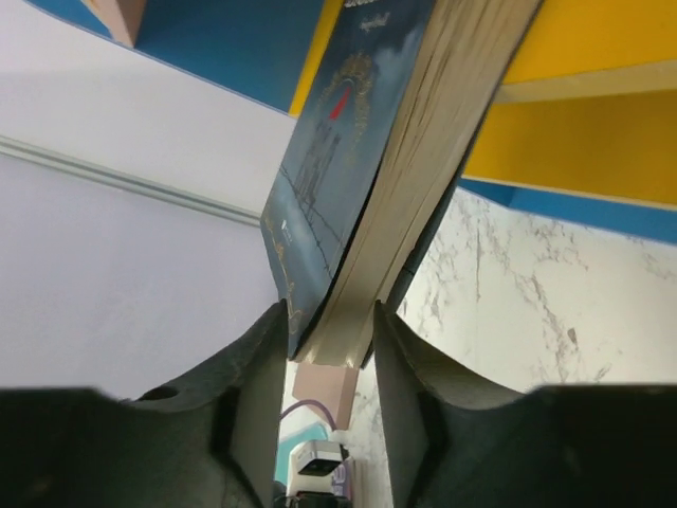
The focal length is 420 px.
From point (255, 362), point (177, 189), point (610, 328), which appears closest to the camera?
point (255, 362)

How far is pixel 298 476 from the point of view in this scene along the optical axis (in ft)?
1.53

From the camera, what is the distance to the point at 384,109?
134 mm

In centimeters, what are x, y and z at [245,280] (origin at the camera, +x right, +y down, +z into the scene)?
(-22.0, 6.3, 100.2)

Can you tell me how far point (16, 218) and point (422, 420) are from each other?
0.98 meters

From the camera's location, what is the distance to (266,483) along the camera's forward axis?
0.10 meters

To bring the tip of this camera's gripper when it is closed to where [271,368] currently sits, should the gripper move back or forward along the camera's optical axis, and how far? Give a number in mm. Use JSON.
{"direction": "back", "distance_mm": 43}

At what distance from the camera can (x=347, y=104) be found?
0.17 meters

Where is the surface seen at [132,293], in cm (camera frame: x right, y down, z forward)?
(-43.4, 8.2, 87.5)

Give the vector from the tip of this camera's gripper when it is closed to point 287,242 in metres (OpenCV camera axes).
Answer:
(-0.022, -0.027, 0.052)

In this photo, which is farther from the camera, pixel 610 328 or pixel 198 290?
pixel 198 290

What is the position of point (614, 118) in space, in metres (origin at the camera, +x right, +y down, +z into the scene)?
(0.157, -0.077, 0.231)

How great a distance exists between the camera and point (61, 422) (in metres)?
0.03

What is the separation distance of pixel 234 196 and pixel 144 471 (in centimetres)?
94.2

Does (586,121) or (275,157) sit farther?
(275,157)

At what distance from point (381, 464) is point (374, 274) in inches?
19.38

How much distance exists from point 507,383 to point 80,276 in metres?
0.82

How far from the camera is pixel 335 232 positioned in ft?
0.49

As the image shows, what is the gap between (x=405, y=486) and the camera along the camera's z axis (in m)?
0.09

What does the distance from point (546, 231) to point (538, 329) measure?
3.94 inches

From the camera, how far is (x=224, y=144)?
2.416 feet

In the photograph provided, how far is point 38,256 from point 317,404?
0.62 m

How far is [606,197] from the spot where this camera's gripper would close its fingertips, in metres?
0.18

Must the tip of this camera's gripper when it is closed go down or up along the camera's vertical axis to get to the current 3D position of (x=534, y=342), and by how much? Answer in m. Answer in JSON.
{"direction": "down", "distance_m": 0.064}

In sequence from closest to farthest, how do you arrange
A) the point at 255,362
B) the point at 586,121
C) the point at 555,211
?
the point at 255,362 → the point at 586,121 → the point at 555,211

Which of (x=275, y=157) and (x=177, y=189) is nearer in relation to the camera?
(x=275, y=157)

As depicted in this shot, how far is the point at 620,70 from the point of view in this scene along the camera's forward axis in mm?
93
